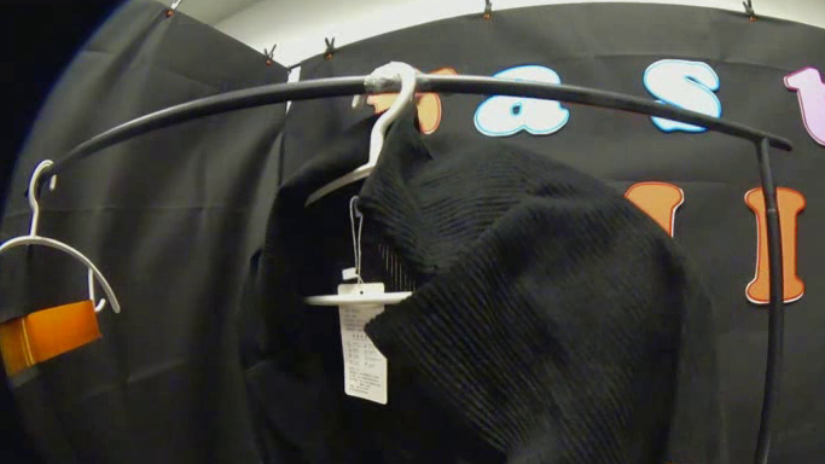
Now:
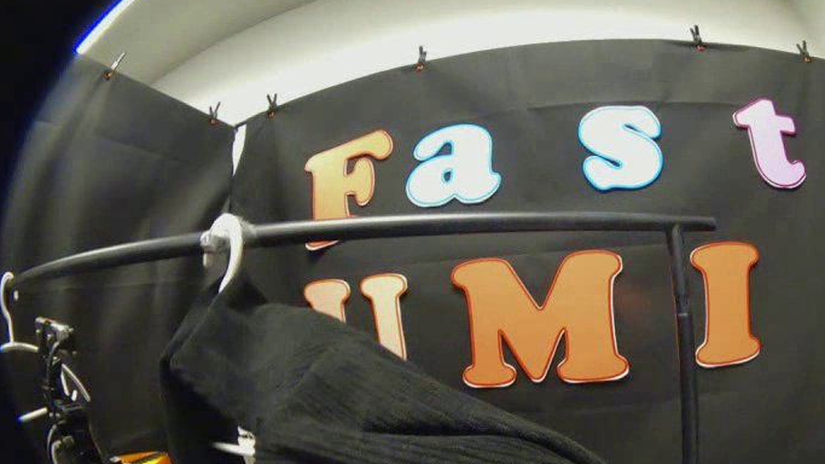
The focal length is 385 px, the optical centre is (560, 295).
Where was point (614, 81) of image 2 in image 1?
[674, 39]
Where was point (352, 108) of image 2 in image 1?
[415, 49]
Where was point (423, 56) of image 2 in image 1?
[489, 6]
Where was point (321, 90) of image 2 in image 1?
[382, 33]
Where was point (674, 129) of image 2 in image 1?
[731, 85]
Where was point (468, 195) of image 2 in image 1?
[536, 127]
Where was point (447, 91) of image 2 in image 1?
[515, 36]
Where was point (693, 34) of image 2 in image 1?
[746, 6]
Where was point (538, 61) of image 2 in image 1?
[603, 16]
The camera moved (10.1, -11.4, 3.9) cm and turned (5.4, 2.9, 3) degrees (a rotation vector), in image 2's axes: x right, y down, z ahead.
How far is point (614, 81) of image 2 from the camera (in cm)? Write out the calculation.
Same point in image 1: (674, 39)
Lens distortion: too large to triangulate
Depth ≈ 90.1 cm
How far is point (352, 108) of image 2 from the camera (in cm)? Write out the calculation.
Same point in image 1: (415, 49)
Lens distortion: too large to triangulate
Depth ≈ 96.4 cm
